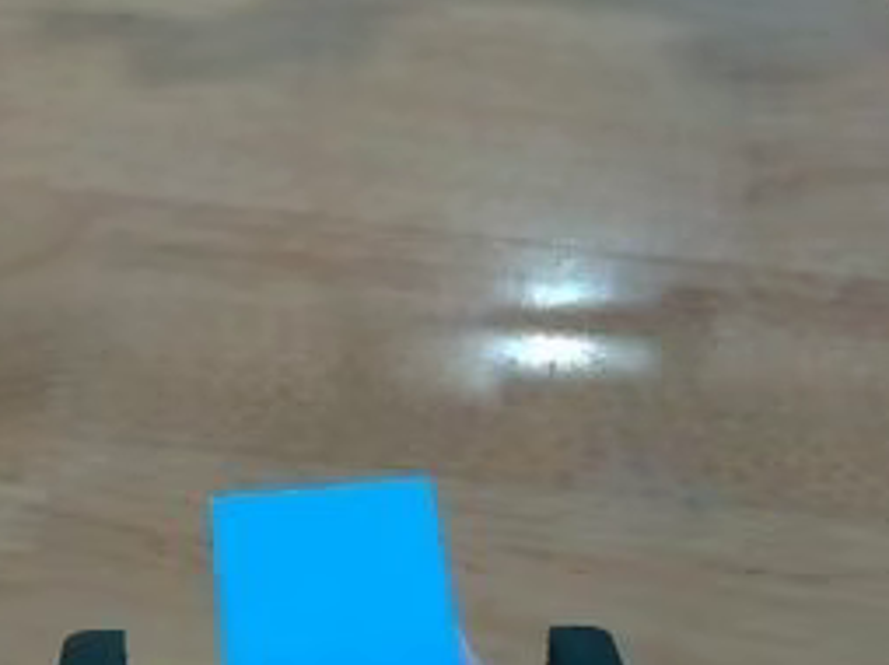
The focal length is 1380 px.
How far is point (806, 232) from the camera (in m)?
0.318
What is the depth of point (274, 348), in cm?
30.1
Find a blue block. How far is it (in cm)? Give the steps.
Position in the image: (334, 607)
Endpoints: (223, 637), (453, 614)
Apparent span = √((453 - 223)² + (637 - 614)²) = 231 px
Actual span ≈ 2.8 cm
Distance from the camera = focal length × actual span / apparent span = 1380 × 2.8 / 231 = 16.7 cm
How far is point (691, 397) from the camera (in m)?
0.295
